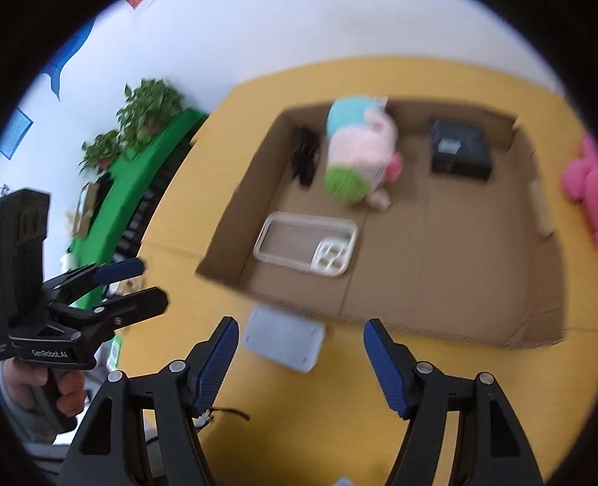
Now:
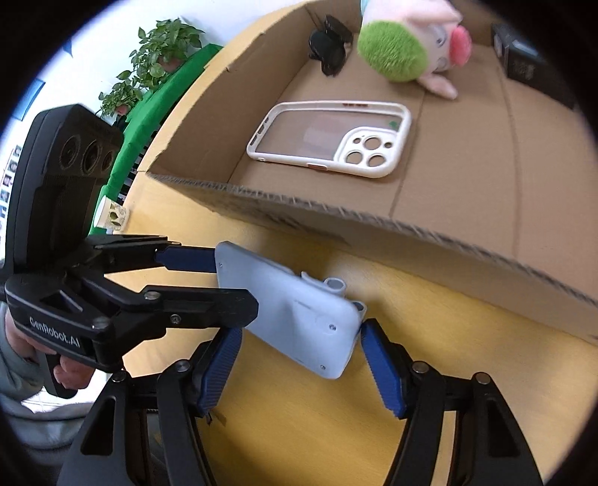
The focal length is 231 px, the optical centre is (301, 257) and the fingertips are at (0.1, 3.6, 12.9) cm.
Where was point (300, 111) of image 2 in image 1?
[287, 221]
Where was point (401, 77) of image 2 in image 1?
[352, 203]
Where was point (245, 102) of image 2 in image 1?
[249, 214]
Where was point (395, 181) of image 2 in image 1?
[347, 276]
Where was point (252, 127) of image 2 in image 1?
[255, 230]
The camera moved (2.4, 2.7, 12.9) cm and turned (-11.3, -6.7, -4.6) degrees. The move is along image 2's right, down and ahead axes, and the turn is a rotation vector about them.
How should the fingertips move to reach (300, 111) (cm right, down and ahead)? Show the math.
Match in image 1: (287, 221)
Lens distortion: too large to triangulate
Depth by eye ≈ 20.2 cm
Right of the camera ≈ -0.1 cm
Down from the camera ≈ -14.9 cm
From the fingertips = (right, down, depth) - fingertips = (-0.1, -14.9, 20.2) - (0.1, 3.6, 12.9) = (-0.2, -18.5, 7.3) cm
Would closing now pinch that exact spot? no
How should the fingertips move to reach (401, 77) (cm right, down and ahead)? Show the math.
Match in image 1: (352, 203)
Lens distortion: too large to triangulate
Depth by eye ≈ 13.4 cm
Right of the camera ≈ 8.3 cm
Down from the camera ≈ -14.9 cm
From the fingertips = (right, down, depth) - fingertips = (8.3, -14.9, 13.4) - (0.1, 3.6, 12.9) = (8.2, -18.5, 0.5) cm
Would closing now pinch that exact spot? no
